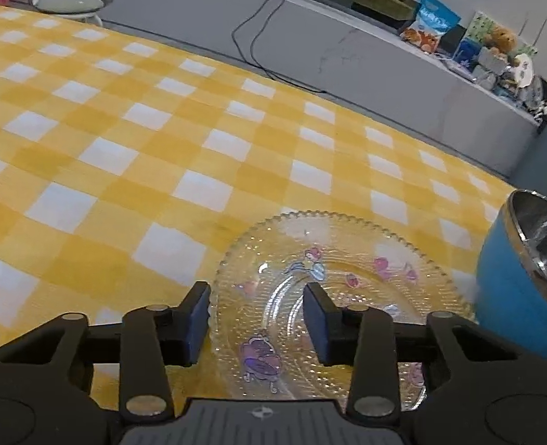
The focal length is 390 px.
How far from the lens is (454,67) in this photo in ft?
4.51

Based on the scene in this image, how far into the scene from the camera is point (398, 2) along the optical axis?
1.39 meters

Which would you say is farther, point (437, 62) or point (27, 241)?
point (437, 62)

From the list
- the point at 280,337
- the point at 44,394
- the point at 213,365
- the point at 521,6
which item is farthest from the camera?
the point at 521,6

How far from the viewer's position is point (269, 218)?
22.0 cm

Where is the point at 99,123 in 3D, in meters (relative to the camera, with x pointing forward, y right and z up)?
(0.230, -0.114, 0.064)

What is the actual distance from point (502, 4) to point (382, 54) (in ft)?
2.19

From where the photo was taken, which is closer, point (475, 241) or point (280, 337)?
point (280, 337)

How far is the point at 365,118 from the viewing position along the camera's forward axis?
37.8 cm

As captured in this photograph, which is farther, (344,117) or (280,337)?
(344,117)

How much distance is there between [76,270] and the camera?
152 millimetres

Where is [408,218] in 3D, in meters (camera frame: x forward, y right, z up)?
(0.271, 0.098, 0.002)

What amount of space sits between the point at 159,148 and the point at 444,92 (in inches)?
56.58

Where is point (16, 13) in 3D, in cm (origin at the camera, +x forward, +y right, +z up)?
(32.5, -29.4, 23.6)

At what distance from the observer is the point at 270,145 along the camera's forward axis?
0.28m

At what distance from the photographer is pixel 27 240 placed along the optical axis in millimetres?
152

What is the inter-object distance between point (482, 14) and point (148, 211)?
173.0 centimetres

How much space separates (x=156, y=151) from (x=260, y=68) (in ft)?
4.28

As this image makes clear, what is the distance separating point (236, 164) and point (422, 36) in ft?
4.97

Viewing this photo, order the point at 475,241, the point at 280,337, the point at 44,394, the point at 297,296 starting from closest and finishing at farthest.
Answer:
the point at 44,394
the point at 280,337
the point at 297,296
the point at 475,241

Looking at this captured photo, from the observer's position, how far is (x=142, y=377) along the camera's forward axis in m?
0.07

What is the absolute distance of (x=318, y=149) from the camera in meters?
0.30

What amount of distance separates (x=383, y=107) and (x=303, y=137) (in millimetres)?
1291
